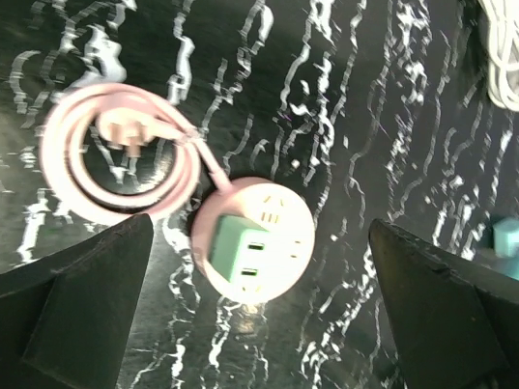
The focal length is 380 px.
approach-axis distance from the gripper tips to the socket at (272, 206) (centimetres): 9.8
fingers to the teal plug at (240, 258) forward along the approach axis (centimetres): 3.8
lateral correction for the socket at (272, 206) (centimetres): 0.6 right
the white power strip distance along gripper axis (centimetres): 29.1
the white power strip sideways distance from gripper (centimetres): 28.7 right
